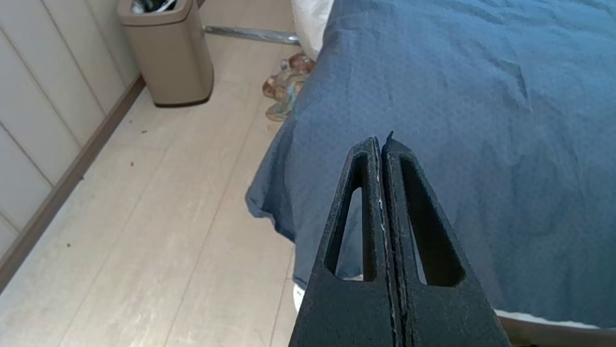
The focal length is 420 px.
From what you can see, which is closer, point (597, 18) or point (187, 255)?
point (597, 18)

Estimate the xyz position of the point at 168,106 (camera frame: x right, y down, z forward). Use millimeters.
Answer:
(-431, -211, 1359)

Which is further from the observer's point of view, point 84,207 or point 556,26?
point 84,207

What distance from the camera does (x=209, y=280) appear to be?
3.331 ft

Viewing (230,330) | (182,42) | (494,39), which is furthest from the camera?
(182,42)

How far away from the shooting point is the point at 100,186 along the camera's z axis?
1.192 meters

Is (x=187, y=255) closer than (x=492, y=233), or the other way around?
(x=492, y=233)

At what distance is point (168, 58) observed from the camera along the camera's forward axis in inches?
49.43

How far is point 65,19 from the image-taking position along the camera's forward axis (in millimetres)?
1083

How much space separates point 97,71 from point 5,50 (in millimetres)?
282

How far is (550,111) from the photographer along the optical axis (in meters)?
0.362

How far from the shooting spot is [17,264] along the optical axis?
42.64 inches

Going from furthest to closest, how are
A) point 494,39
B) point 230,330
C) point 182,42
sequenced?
point 182,42
point 230,330
point 494,39

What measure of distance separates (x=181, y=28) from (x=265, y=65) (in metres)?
0.321

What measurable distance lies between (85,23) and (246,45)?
19.87 inches

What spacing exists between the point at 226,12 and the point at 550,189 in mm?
1575

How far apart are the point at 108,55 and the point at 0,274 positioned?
2.057 feet

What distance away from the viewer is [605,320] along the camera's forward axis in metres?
0.454

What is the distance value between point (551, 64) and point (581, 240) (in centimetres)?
17.3

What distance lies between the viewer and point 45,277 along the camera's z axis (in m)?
1.057

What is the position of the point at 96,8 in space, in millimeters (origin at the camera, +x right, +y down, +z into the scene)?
(-563, -444, 1173)

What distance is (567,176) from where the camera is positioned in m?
0.357

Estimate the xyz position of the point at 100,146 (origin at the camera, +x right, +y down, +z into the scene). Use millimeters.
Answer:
(-604, -78, 1286)
